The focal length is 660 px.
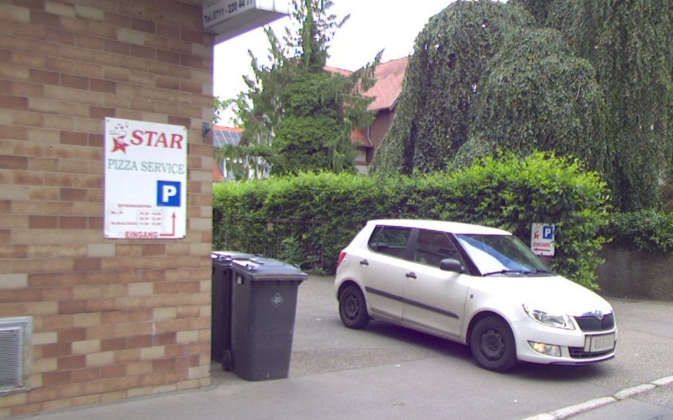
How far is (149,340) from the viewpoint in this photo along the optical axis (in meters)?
5.46

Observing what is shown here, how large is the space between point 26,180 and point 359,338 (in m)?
4.19

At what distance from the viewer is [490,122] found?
1249 cm

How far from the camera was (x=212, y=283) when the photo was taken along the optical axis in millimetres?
6755

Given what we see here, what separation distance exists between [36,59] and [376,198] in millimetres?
9353

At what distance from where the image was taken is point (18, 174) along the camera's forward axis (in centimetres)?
495

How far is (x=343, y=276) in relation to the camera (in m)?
8.99

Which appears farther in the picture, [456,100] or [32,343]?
[456,100]

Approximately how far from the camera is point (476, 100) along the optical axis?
13.4 metres

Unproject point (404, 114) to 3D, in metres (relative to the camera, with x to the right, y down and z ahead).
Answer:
(1.47, -1.95, 13.89)

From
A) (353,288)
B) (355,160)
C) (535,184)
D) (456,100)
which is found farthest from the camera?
(355,160)

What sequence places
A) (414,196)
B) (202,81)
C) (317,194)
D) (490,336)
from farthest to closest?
(317,194) > (414,196) > (490,336) > (202,81)

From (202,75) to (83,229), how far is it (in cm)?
158

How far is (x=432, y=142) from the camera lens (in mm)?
13674

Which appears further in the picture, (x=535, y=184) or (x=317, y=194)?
(x=317, y=194)

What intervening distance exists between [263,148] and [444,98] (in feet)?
69.1

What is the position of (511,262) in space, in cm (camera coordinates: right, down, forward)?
(217, 62, 797)

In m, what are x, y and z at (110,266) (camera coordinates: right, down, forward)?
(-1.74, 0.42, 5.29)

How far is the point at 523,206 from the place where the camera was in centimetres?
1055

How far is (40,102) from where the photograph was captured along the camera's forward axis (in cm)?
502

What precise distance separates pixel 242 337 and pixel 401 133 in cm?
839

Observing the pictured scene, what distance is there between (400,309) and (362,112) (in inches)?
1015

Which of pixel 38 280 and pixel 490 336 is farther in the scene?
pixel 490 336
